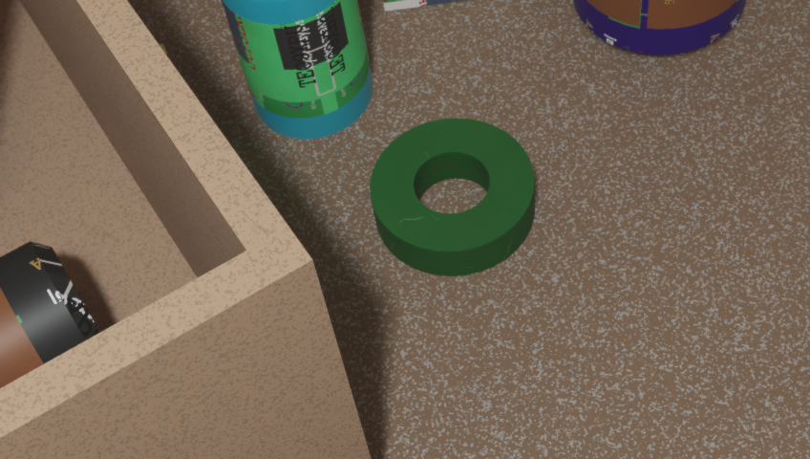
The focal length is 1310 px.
the point at (292, 301) depth value:
35.9 cm
farthest of the point at (772, 33) and the point at (96, 393):
the point at (772, 33)
depth at the point at (552, 416):
50.3 cm
distance from camera to the point at (132, 141):
49.5 cm
distance from camera to the point at (628, 34):
58.7 cm
the point at (96, 393) to the point at (132, 141) dist:
17.6 cm
